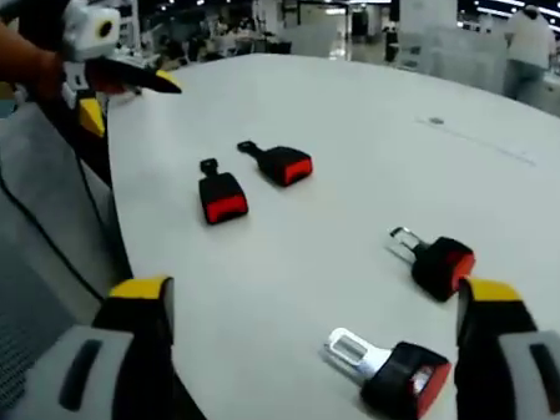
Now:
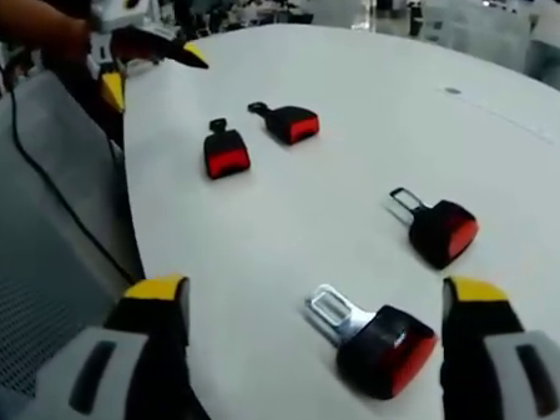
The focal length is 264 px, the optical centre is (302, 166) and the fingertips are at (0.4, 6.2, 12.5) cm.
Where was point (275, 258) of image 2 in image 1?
[285, 305]
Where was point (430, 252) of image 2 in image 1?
[434, 287]
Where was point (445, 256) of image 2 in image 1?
[448, 289]
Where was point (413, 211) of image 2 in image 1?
[414, 249]
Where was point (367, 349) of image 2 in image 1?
[388, 382]
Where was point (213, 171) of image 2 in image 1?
[211, 217]
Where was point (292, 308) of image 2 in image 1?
[310, 352]
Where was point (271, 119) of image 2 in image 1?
[263, 159]
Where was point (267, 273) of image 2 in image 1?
[280, 320]
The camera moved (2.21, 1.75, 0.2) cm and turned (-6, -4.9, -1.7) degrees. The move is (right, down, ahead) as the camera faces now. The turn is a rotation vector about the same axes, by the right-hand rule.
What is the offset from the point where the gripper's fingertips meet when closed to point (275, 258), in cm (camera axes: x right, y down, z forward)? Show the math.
In image 1: (285, 305)
Lens distortion: large, but it has little effect on this depth
With the camera's turn undone = (285, 305) rotated by (6, 4.9, 1.7) degrees = (304, 271)
Shift in x = 304 - 275 = 29 px
Pixels from centre = 304 - 302 = 2 px
Depth = (focal length * move right - pixels from centre * move ahead) / shift = (264 * 2.21 - 2 * 0.2) / 29 = (583.44 - 0.4) / 29 = 583.04 / 29 = 20.1 cm
Right of the camera: about -2.2 cm
Down from the camera: about 7.4 cm
Offset = (right, down, depth) - fingertips = (-2.2, 7.4, 20.1) - (0.4, 6.2, 12.5) = (-2.6, 1.2, 7.6) cm
Would the fingertips close on that exact spot? no
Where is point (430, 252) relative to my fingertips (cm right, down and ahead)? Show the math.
In image 1: (434, 287)
Lens distortion: too large to triangulate
Estimated depth: about 18.0 cm
Right of the camera: about 9.9 cm
Down from the camera: about 6.7 cm
Offset = (right, down, depth) - fingertips = (9.9, 6.7, 18.0) - (0.4, 6.2, 12.5) = (9.5, 0.5, 5.5) cm
Would the fingertips close on that exact spot? no
